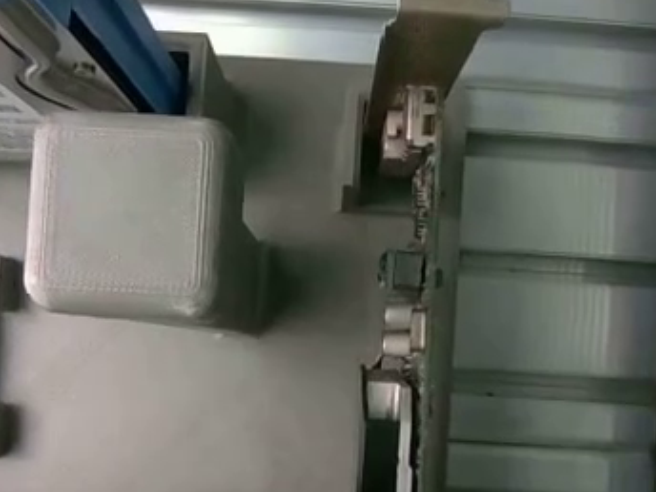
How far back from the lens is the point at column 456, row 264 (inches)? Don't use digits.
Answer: ten inches
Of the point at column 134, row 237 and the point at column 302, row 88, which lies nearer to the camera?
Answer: the point at column 134, row 237
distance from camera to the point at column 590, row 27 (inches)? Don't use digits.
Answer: ten inches
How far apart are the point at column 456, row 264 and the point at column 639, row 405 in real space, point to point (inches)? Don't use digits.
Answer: three inches
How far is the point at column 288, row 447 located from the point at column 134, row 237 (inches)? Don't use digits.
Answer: six inches
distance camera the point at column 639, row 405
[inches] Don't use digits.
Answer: ten inches
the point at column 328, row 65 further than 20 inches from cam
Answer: no
